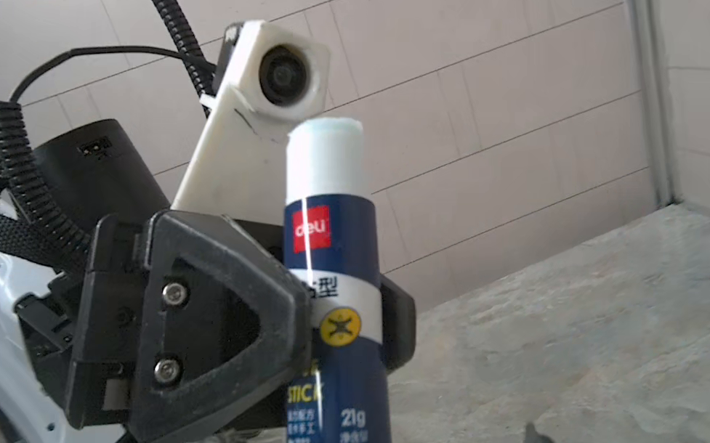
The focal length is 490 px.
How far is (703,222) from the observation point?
66.9 centimetres

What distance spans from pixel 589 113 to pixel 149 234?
750mm

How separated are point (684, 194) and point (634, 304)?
30.1cm

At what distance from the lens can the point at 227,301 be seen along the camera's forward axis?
0.165 m

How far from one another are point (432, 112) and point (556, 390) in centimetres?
39.0

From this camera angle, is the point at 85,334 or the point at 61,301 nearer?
the point at 85,334

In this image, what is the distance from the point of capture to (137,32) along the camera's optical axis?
2.097 feet

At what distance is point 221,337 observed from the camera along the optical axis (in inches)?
6.41

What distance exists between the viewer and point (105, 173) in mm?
239

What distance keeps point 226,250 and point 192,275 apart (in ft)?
0.098

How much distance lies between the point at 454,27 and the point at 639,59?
0.995 feet

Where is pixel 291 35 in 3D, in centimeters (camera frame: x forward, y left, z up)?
(18.5, 2.4, 6.7)

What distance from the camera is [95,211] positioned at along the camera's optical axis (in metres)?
0.236

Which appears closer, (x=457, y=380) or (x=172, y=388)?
(x=172, y=388)

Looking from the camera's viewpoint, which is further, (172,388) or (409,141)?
(409,141)

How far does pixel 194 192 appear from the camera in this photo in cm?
19.8

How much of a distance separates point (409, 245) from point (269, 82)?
60.3cm

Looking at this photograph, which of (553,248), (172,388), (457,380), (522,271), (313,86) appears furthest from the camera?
(553,248)

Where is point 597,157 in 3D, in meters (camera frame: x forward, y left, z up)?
(0.771, -0.400, 0.098)

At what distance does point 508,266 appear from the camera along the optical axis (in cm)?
80.6

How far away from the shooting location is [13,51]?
629mm

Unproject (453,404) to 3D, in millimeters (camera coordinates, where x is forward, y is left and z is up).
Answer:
(551, -112, -188)

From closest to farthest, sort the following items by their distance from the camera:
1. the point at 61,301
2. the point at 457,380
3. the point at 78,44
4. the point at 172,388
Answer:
1. the point at 172,388
2. the point at 61,301
3. the point at 457,380
4. the point at 78,44
